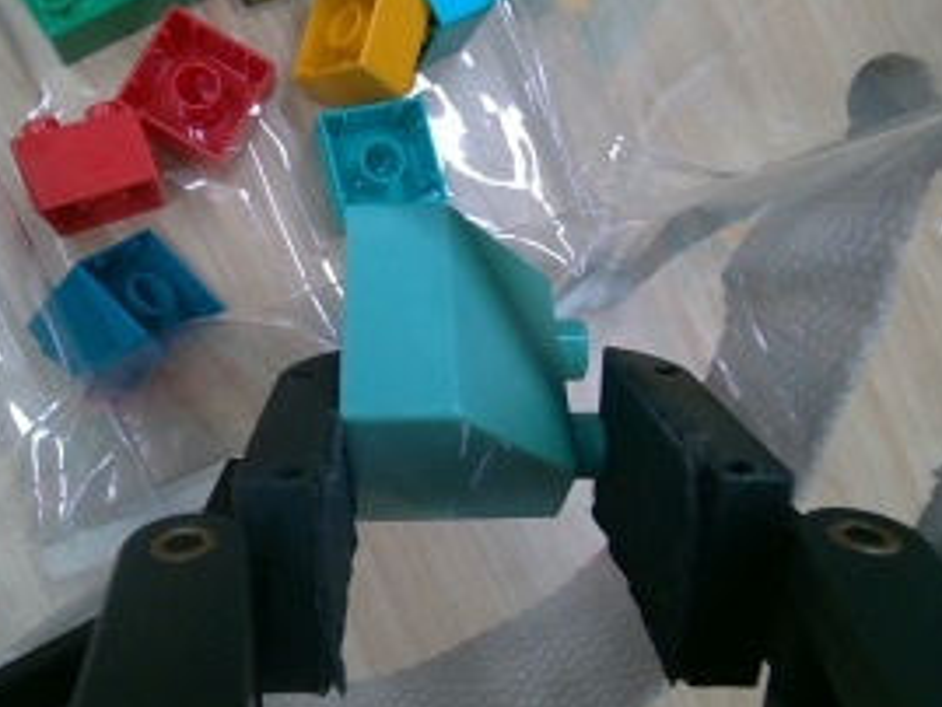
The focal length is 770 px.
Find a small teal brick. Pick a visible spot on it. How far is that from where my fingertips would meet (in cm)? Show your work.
Where the fingertips would meet: pixel (476, 401), depth ≈ 11.2 cm
Small teal brick: pixel (376, 152), depth ≈ 21.9 cm
Ahead = object depth - fingertip depth = 21.9 - 11.2 = 10.7 cm
Right of the fingertips ≈ -2.0 cm
Down from the fingertips ≈ -6.5 cm
Total distance = √(ahead² + right² + down²) = √(10.7² + (-2.0)² + (-6.5)²) = 12.7 cm
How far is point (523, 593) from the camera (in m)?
0.25
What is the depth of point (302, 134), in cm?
23.3
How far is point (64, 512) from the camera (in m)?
0.21
